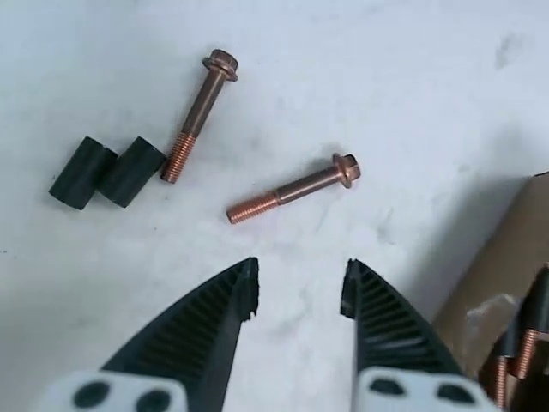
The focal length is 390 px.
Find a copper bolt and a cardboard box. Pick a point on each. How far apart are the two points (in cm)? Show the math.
Copper bolt: pixel (344, 172), depth: about 20.0 cm
Cardboard box: pixel (483, 304), depth: about 18.5 cm
Difference across the image: about 9.1 cm
Depth difference = 20.0 - 18.5 = 1.5 cm
Distance = sqrt(difference across the image^2 + depth difference^2) = sqrt(9.1^2 + 1.5^2) = 9.2 cm
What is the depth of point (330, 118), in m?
0.218
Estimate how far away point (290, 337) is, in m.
0.205
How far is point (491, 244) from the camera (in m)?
0.217
